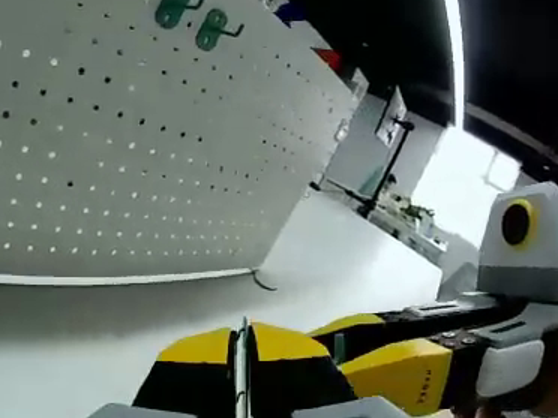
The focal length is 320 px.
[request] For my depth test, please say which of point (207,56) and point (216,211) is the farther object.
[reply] point (216,211)
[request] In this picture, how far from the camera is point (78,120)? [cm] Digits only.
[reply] 22.3
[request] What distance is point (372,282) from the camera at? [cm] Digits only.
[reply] 88.3
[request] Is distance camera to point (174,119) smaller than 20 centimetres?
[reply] no
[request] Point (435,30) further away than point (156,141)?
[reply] yes
